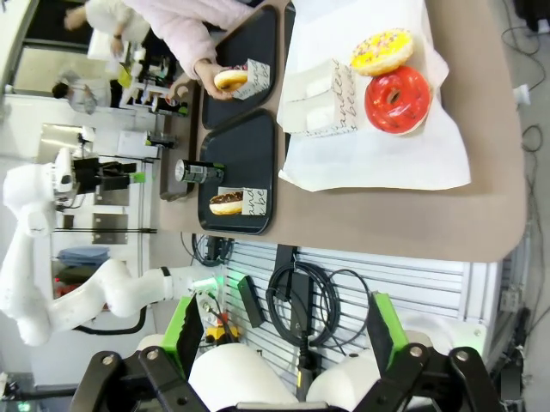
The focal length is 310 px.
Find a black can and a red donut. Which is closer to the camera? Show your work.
Black can: pixel (192, 172), depth ≈ 69.3 cm
Red donut: pixel (398, 96), depth ≈ 35.7 cm
Depths: 35.7 < 69.3
Answer: red donut
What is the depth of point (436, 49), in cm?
34.2
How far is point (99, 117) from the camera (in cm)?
366.9
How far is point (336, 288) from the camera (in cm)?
66.7
